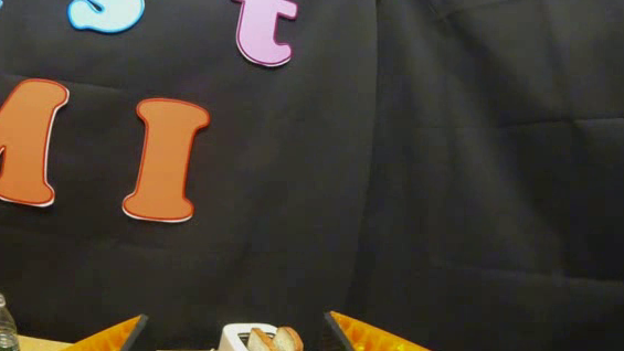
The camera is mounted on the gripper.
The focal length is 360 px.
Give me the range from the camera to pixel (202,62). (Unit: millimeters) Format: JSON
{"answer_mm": 742}
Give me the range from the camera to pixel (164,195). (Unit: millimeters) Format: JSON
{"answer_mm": 710}
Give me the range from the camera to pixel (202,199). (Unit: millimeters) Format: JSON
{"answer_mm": 752}
